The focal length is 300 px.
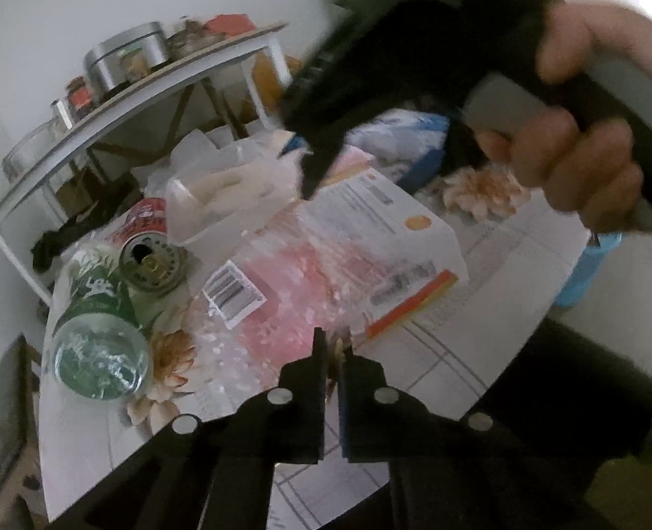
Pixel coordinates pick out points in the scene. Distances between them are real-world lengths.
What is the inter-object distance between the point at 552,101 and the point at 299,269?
14.2 cm

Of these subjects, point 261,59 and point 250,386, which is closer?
point 250,386

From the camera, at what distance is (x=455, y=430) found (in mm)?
61

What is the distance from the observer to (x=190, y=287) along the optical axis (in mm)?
228

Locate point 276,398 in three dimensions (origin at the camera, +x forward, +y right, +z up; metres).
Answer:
(0.077, -0.014, -0.037)

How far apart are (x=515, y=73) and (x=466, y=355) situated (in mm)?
119

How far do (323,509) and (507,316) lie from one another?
0.403 feet

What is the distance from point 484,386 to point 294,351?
0.092 metres

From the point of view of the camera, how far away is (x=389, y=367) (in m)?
0.131

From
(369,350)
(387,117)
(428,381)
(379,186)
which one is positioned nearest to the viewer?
(428,381)

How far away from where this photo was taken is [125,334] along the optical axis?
0.145 metres

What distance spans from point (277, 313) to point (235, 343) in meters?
0.031

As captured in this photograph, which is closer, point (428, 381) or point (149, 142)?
point (428, 381)

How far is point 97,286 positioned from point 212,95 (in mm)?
1658

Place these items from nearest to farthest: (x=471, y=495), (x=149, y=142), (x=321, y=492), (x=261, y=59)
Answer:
(x=471, y=495) → (x=321, y=492) → (x=261, y=59) → (x=149, y=142)

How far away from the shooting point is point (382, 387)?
8.1 centimetres

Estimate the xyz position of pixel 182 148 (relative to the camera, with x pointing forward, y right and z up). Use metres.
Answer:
(1.186, -0.647, 0.525)

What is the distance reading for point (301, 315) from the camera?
0.492 ft

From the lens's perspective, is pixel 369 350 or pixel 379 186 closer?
pixel 369 350

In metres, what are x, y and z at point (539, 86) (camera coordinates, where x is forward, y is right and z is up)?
(0.068, 0.071, 0.059)

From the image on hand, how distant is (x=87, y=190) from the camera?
1.208m

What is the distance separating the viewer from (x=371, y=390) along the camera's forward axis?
0.081 m

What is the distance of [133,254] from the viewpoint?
211 mm
